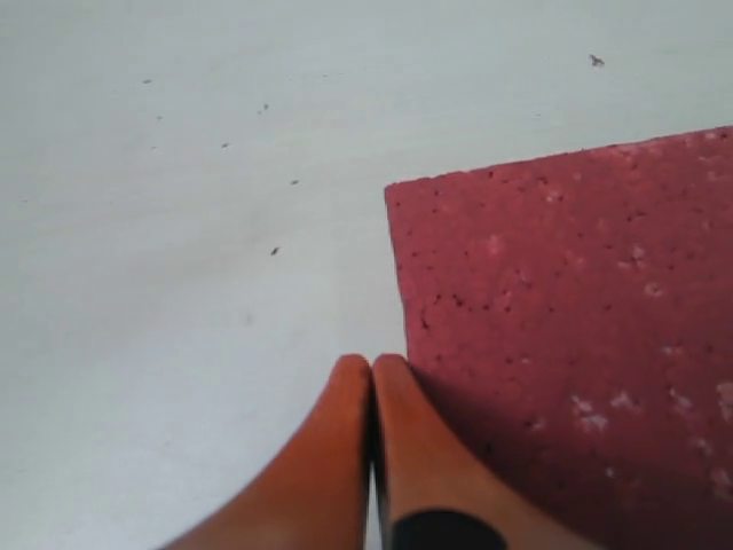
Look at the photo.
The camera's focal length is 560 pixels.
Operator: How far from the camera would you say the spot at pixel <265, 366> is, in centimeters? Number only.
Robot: 16.6
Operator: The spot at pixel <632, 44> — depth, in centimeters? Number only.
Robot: 20.0
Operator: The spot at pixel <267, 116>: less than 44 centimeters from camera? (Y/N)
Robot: Y
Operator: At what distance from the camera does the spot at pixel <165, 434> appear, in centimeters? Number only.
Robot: 16.1
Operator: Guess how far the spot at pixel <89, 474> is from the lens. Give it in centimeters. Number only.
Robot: 15.8
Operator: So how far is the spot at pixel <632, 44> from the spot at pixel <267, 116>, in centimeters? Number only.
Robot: 13.2
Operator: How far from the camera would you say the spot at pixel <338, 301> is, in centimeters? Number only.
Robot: 17.1
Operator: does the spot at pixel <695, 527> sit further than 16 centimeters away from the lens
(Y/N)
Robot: N
